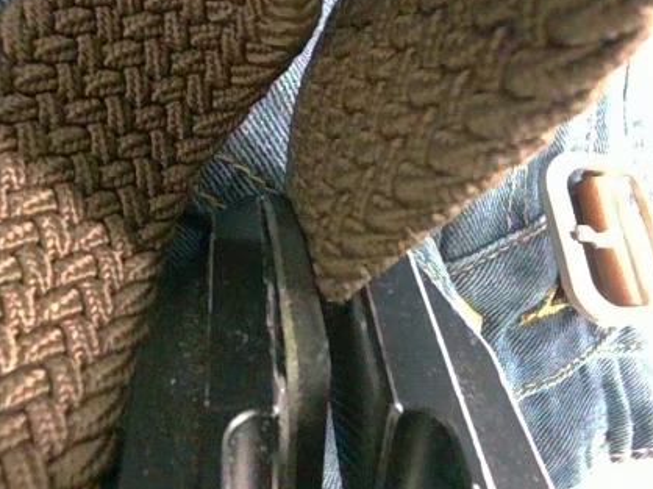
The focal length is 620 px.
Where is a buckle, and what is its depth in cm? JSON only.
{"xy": [614, 267], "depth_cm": 12.3}
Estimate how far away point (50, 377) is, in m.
0.06
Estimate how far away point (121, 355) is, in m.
0.07
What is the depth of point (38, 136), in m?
0.07
